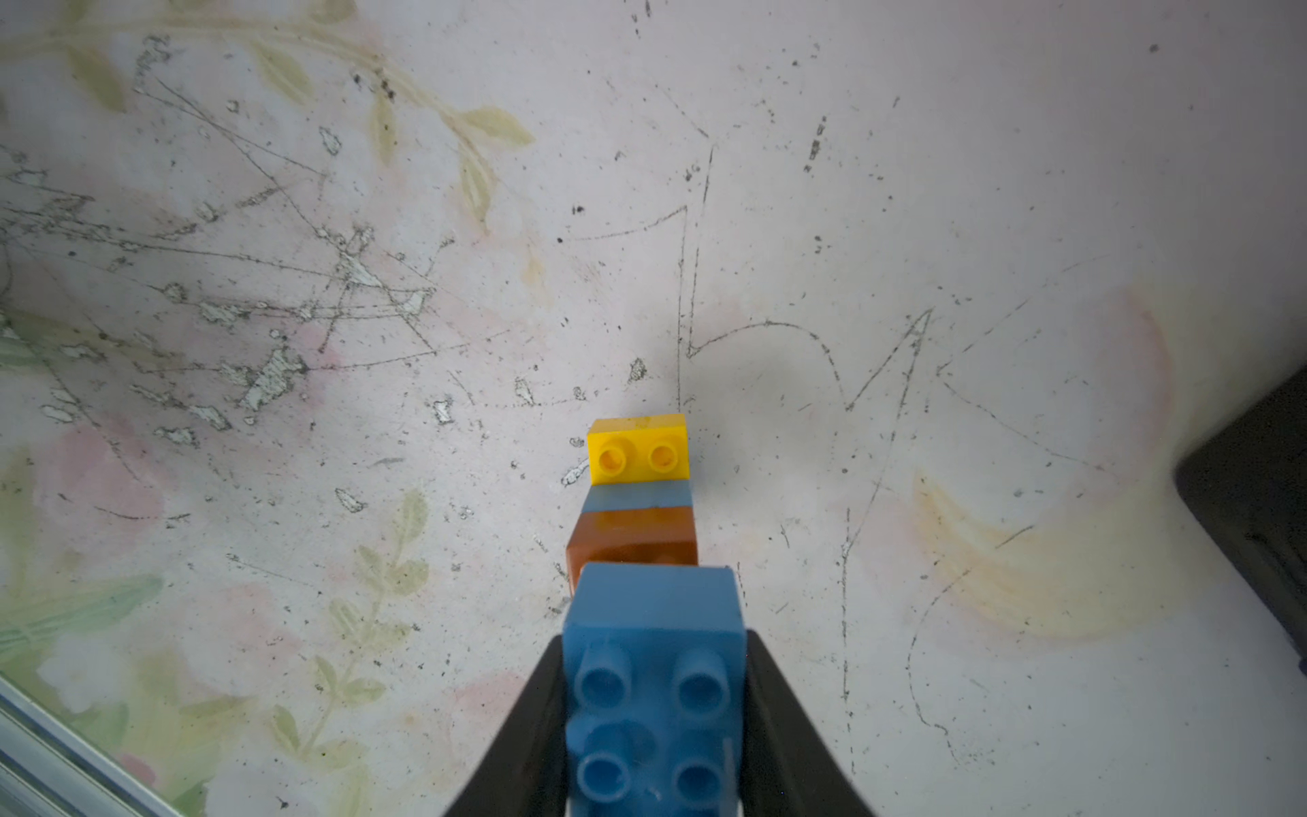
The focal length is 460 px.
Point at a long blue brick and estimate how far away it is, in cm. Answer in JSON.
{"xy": [669, 491], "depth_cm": 13.2}
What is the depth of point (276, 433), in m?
0.21
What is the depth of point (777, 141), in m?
0.18
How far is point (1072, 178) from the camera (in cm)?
17.8
